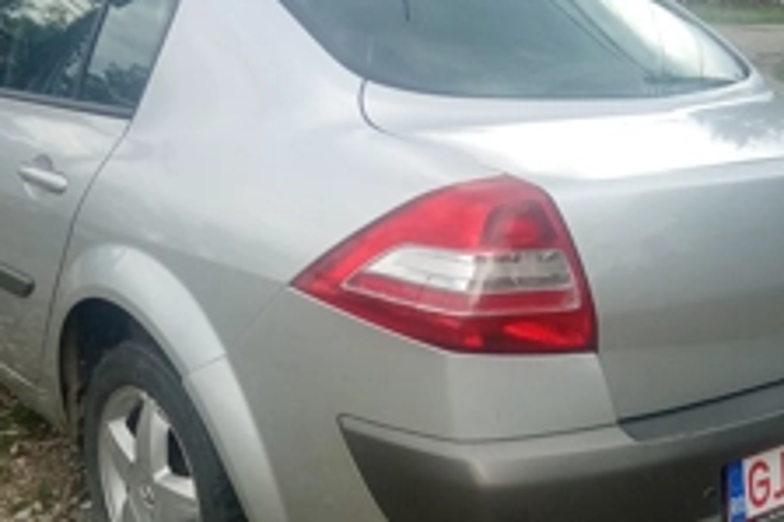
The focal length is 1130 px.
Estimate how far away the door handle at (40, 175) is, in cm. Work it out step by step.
Edge pixels: (18, 168), (68, 186)
True size ≈ 10.7 cm
Size in the image = √((68 − 18)² + (186 − 168)²) = 53 px
Distance = focal length × true size / size in the image = 1130 × 10.7 / 53 = 228.1 cm
